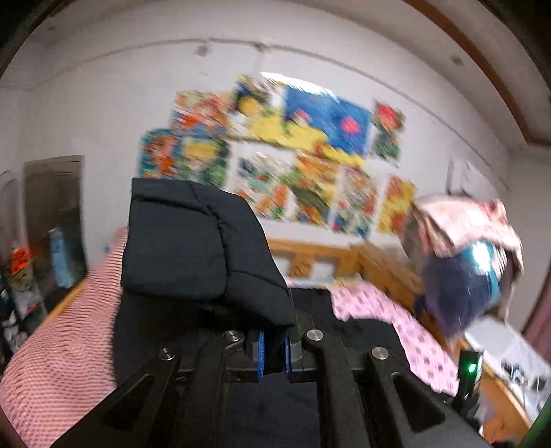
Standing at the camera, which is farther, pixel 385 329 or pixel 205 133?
pixel 205 133

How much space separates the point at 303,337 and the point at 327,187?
1053 millimetres

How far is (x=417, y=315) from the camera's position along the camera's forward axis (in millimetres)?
553

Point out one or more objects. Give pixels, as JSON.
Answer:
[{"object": "sleeve cuff", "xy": [193, 241]}]

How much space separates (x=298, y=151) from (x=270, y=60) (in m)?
0.530

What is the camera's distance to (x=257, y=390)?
0.271m

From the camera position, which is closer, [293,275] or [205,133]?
[205,133]

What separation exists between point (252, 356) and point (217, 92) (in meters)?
1.109

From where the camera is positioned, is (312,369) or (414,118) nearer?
(312,369)

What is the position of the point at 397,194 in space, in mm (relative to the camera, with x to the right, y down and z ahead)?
(755, -268, 1103)

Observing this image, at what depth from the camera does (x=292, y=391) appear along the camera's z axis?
0.283 m

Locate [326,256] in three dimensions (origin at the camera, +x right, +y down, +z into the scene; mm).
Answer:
(288, 91, 1105)

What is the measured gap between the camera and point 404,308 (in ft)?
2.285

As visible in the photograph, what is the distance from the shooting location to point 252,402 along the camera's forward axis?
0.806ft

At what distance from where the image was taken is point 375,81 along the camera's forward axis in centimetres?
87.7

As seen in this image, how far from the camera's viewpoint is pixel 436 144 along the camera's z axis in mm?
1022

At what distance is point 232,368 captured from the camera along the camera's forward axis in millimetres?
63

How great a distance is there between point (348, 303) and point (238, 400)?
45.0 cm
